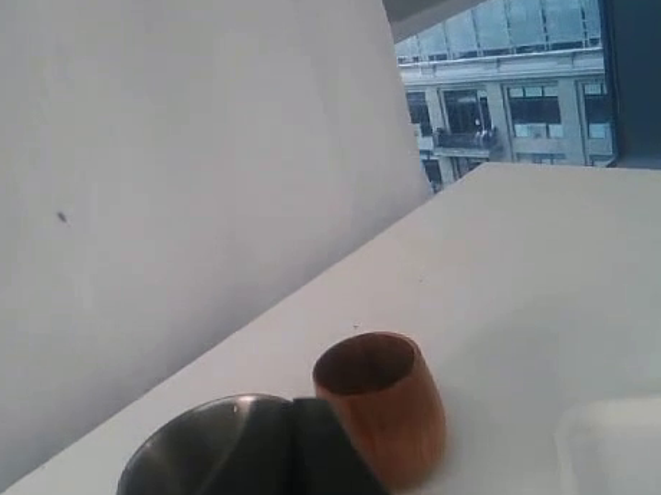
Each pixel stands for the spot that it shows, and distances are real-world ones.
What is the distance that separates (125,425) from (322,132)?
0.396m

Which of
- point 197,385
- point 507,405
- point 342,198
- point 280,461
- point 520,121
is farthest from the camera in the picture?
point 520,121

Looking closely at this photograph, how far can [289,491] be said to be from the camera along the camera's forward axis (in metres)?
0.091

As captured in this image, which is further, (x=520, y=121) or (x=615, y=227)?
(x=520, y=121)

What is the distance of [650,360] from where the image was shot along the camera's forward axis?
444mm

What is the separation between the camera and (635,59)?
6.664 feet

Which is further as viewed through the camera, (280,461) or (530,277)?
(530,277)

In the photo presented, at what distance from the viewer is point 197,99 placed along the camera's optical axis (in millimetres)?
661

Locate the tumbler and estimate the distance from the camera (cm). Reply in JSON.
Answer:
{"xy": [176, 464], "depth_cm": 34.5}

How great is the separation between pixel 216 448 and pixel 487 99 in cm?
210.2

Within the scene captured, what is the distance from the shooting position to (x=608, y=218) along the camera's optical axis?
60.6 centimetres

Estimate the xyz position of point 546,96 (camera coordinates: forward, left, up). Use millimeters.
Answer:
(2210, -650, 456)

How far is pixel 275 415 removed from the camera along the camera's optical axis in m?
0.108

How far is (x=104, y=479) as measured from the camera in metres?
0.472

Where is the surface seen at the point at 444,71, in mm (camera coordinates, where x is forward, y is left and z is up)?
(2344, -368, 574)

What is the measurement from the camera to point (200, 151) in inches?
26.49

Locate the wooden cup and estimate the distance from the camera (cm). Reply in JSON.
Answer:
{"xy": [381, 402], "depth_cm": 41.2}

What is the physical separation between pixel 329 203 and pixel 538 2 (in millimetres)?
1593

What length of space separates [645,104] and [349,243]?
1538 millimetres
